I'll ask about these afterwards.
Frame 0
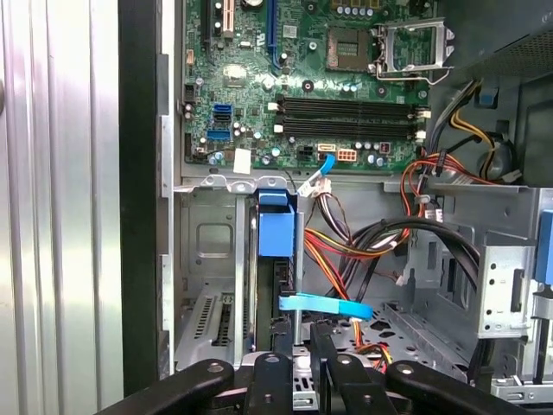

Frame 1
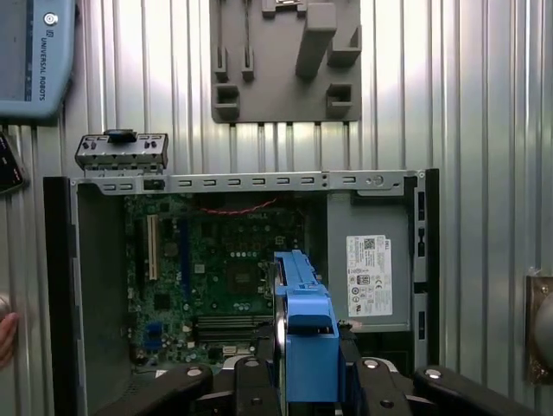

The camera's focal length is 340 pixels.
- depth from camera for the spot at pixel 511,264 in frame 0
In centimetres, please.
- about 22.0 cm
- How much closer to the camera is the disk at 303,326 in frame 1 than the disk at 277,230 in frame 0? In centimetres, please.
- 7.3 cm
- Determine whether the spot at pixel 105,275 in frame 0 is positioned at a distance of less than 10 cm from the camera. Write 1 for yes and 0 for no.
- 0
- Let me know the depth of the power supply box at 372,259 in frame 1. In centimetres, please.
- about 32.5 cm
